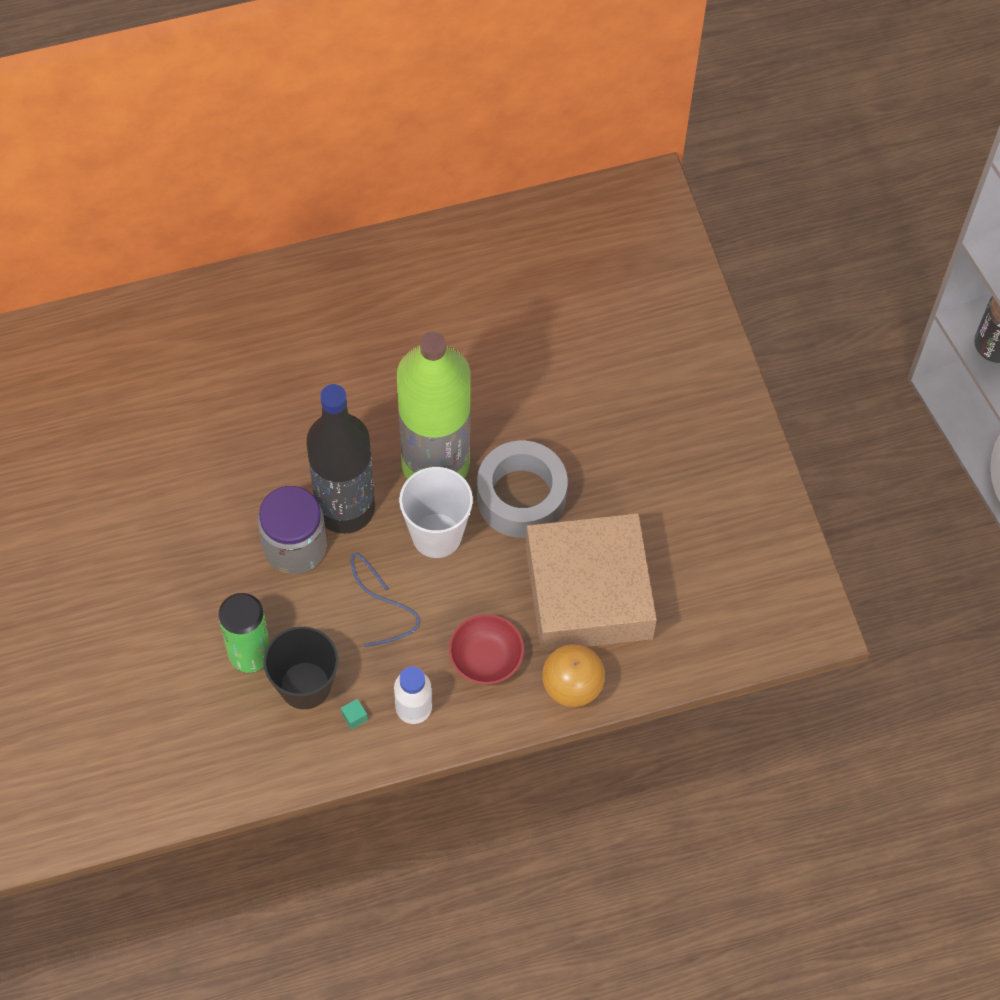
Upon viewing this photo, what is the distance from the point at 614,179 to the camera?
10.334 ft

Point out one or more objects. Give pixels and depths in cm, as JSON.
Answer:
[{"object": "box", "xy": [590, 582], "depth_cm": 282.3}, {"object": "bottle", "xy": [434, 407], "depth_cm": 273.3}]

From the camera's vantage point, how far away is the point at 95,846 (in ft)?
8.982

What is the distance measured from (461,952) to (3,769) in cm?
85.1

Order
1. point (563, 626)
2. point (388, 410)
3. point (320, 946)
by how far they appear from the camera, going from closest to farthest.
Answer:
point (563, 626), point (388, 410), point (320, 946)

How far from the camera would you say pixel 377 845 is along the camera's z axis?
11.186ft

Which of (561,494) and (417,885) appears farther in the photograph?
(417,885)

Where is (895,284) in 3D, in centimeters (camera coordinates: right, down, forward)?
(65.7, -35.8, 383.5)

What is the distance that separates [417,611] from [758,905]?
83.4 cm

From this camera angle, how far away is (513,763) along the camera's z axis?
3467 mm

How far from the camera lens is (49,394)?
9.827ft

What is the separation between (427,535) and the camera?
2.817 m

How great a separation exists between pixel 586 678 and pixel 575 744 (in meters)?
0.730

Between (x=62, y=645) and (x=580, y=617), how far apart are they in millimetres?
640

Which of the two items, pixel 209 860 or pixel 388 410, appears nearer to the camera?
pixel 388 410

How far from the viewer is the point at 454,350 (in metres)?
2.746

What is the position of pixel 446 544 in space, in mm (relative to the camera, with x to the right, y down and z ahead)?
(-66, 55, 2856)

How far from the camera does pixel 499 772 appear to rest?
346.1cm
